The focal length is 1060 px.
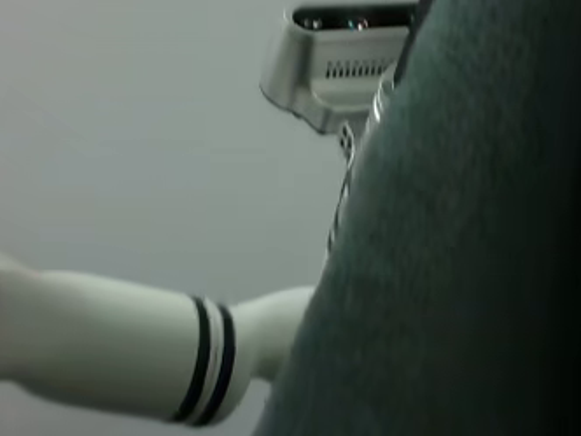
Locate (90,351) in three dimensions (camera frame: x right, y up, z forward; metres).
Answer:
(-0.081, -0.054, 0.430)

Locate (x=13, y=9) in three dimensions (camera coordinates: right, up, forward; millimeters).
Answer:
(-188, 141, 742)

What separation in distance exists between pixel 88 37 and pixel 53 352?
376 millimetres

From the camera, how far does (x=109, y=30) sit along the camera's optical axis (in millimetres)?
754

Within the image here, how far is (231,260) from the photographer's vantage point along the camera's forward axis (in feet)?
2.454

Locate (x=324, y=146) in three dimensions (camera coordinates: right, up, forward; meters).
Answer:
(0.025, 0.052, 0.775)

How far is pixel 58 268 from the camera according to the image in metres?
0.722

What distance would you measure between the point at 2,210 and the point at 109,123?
3.68 inches

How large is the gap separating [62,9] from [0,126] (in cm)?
9.3

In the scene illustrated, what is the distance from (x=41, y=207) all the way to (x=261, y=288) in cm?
15.9

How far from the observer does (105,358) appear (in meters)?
0.434

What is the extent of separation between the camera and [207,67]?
0.766m

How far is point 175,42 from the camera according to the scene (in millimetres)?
763

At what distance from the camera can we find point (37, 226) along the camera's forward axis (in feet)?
2.372

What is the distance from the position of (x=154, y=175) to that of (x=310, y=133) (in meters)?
0.117

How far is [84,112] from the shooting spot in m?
0.742

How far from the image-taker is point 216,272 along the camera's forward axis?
0.744 meters
